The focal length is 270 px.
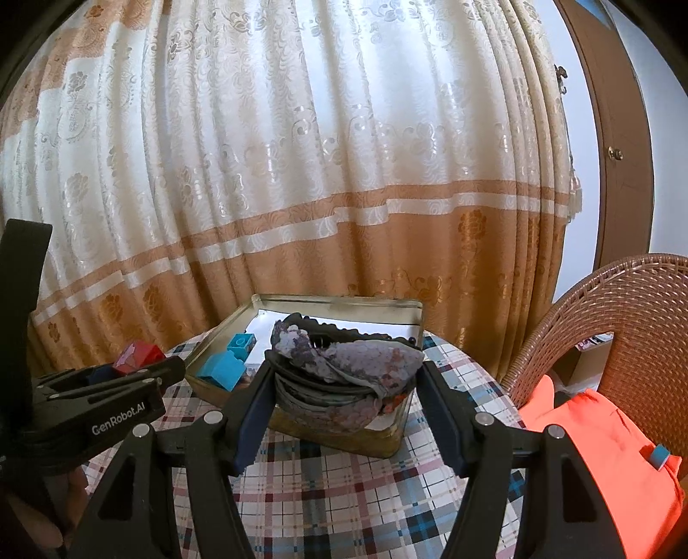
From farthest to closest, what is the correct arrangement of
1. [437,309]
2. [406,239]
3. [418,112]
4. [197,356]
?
[437,309] > [406,239] > [418,112] > [197,356]

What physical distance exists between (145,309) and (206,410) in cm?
34.5

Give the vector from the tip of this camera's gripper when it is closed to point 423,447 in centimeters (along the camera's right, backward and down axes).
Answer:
(7.0, -8.2, 10.5)

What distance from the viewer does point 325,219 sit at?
1.418ft

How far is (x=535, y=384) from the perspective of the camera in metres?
0.308

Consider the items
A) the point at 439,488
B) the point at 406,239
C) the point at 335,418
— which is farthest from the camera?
the point at 406,239

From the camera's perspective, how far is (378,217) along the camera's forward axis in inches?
18.80

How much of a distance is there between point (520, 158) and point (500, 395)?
1.656 feet

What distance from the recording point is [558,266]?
554 millimetres

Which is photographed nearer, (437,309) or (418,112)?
(418,112)

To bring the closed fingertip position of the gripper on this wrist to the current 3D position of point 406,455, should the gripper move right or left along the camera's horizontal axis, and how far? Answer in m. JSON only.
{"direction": "right", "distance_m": 0.054}

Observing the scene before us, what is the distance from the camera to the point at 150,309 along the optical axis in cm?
47.8

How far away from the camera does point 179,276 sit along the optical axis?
470mm

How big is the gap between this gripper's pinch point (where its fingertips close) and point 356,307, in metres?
0.257

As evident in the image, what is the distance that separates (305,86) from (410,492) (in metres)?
0.554

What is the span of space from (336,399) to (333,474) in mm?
169

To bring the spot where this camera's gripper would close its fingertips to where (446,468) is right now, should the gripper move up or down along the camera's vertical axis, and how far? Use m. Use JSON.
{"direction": "down", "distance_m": 0.114}

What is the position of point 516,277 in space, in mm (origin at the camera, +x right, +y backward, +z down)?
(419, -554, -46)

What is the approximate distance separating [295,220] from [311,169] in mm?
101

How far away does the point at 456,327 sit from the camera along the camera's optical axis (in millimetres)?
729

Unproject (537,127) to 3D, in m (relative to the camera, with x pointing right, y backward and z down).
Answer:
(0.454, -0.407, -0.403)

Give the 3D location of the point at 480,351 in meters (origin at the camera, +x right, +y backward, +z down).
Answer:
(0.400, -0.708, 0.164)

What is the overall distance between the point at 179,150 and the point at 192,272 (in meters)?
0.258

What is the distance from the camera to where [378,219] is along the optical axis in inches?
18.81

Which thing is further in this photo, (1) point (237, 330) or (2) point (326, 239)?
(2) point (326, 239)

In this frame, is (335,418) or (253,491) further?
(253,491)

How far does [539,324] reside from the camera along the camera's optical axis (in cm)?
31.2
